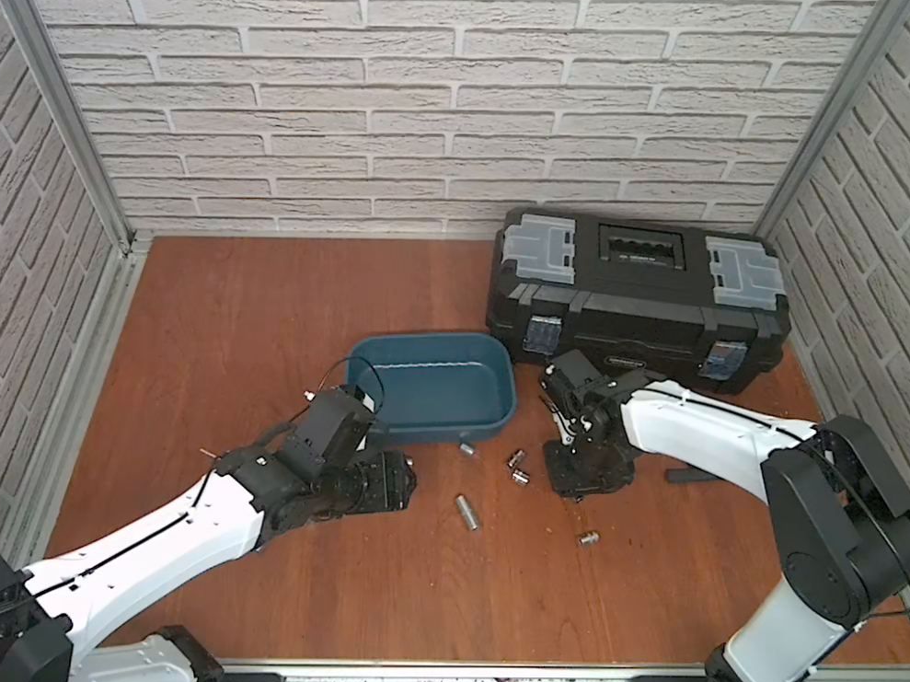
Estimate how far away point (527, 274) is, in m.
0.941
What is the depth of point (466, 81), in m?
1.028
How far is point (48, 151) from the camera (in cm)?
102.1
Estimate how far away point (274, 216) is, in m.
1.242
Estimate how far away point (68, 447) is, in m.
0.985
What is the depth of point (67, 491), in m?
0.923
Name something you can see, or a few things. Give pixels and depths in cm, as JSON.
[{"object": "black grey toolbox", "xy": [688, 306], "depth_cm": 91.6}]
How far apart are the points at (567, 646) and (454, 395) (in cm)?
37.2
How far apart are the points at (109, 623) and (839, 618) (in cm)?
52.0
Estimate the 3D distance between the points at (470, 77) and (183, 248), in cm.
60.0
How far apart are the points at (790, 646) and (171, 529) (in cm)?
53.0
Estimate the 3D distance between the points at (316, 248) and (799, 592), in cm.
90.7
